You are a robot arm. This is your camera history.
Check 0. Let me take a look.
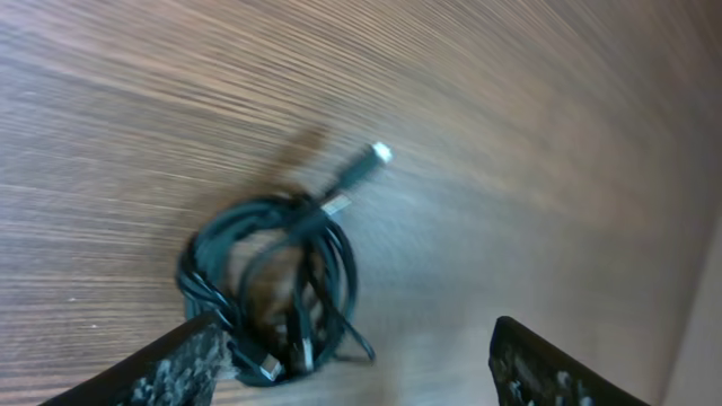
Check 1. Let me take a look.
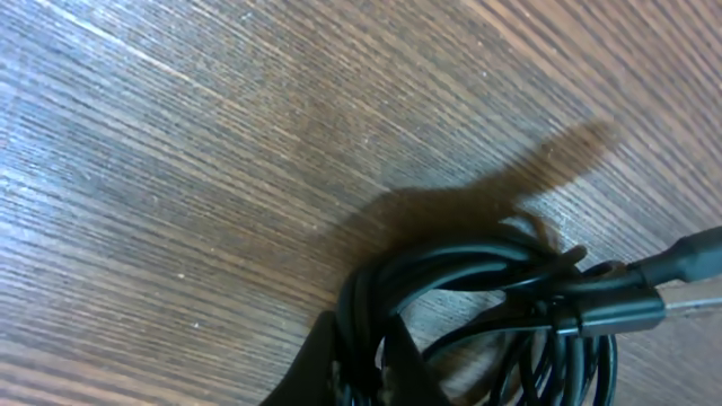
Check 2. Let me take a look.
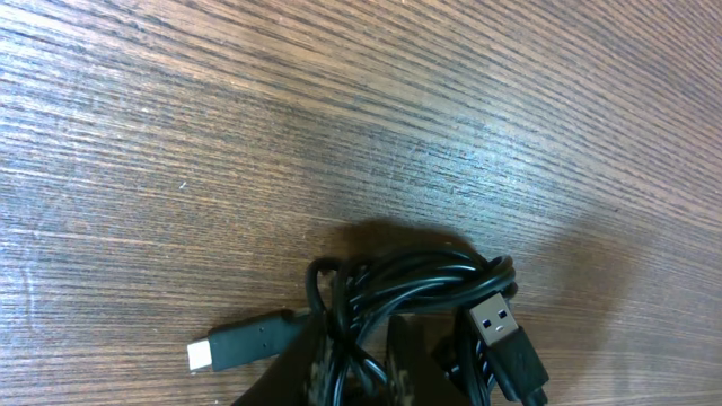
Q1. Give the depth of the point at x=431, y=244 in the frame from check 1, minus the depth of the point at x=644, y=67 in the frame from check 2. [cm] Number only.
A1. -4.8

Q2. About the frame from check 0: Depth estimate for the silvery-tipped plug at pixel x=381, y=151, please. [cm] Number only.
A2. 19.2

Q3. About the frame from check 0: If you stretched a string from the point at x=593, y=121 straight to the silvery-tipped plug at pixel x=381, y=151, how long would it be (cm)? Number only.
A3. 26.8

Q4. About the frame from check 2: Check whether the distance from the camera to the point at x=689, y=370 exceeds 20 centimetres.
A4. Yes

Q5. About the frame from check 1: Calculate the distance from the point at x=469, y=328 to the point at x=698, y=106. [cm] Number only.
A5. 9.7

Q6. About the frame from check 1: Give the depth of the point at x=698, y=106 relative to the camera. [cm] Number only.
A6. 11.0

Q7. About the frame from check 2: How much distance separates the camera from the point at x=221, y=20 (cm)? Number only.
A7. 8.9

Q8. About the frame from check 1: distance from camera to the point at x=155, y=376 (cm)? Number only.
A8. 9.8

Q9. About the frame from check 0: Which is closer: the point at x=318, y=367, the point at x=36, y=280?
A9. point at x=36, y=280

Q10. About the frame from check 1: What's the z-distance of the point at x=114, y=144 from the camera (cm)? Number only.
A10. 7.8

